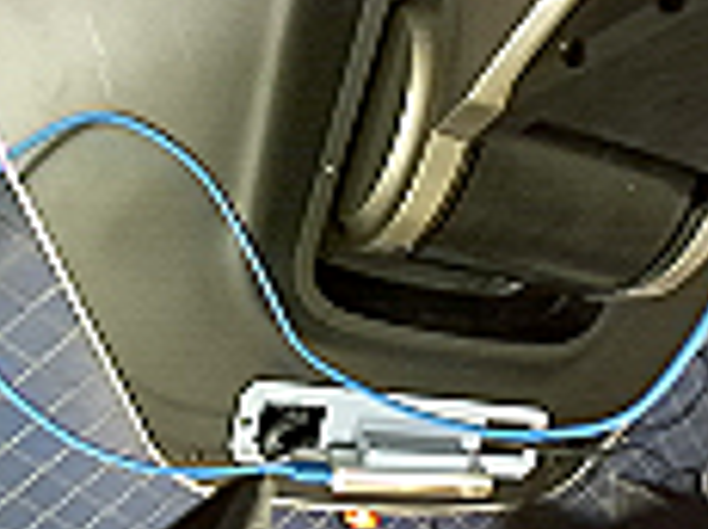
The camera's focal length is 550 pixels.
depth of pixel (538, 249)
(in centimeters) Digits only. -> 25.6
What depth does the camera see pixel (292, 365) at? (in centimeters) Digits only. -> 32.2
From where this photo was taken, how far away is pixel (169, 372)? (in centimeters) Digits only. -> 30.7
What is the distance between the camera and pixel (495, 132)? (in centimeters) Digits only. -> 21.0
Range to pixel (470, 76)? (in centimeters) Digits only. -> 20.0
